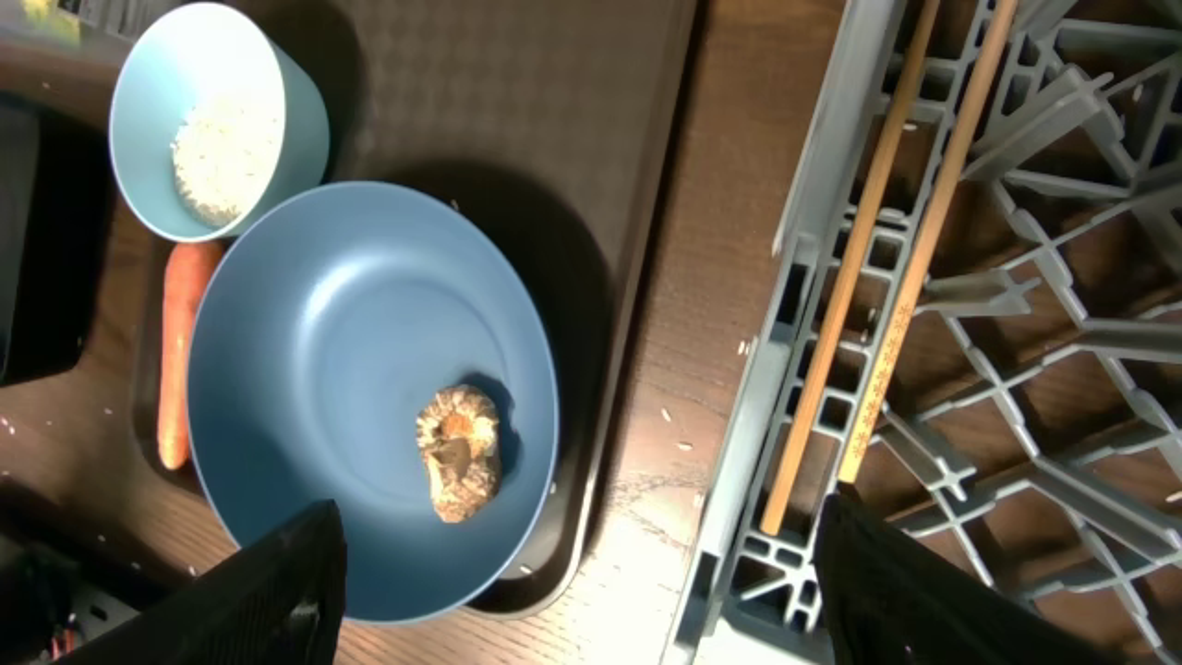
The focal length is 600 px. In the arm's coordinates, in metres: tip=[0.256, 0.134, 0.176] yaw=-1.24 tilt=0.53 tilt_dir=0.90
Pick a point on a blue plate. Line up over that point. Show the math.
Blue plate: at (366, 307)
Going straight down, the gripper lands at: (710, 409)
Offset right in the image: about -0.179 m
Offset up in the image: about 0.048 m
Image right, in the arm's axes = (cos(yaw), sin(yaw)) = (cos(-1.24), sin(-1.24)) = (0.325, -0.946)
Image up, in the arm's axes = (-sin(yaw), cos(yaw)) = (0.946, 0.325)
Move = offset right * image right + offset up * image up = -0.179 * (0.325, -0.946) + 0.048 * (0.946, 0.325) = (-0.013, 0.185) m
Goal = tip + move = (0.256, 0.134) + (-0.013, 0.185) = (0.243, 0.319) m
Length of the move = sqrt((-0.013)^2 + 0.185^2) = 0.185 m
Lined up to begin with (within 0.02 m)? 0.185 >= 0.02, so no
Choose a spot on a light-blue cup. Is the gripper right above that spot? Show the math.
Light-blue cup: at (204, 56)
Going straight down, the gripper lands at: (710, 409)
Offset right in the image: about -0.265 m
Offset up in the image: about 0.183 m
Image right, in the arm's axes = (cos(yaw), sin(yaw)) = (cos(-1.24), sin(-1.24)) = (0.325, -0.946)
Image up, in the arm's axes = (-sin(yaw), cos(yaw)) = (0.946, 0.325)
Move = offset right * image right + offset up * image up = -0.265 * (0.325, -0.946) + 0.183 * (0.946, 0.325) = (0.087, 0.310) m
Goal = tip + move = (0.256, 0.134) + (0.087, 0.310) = (0.343, 0.444) m
Length of the move = sqrt(0.087^2 + 0.310^2) = 0.322 m
Lined up (within 0.02 m)? 0.322 >= 0.02, so no
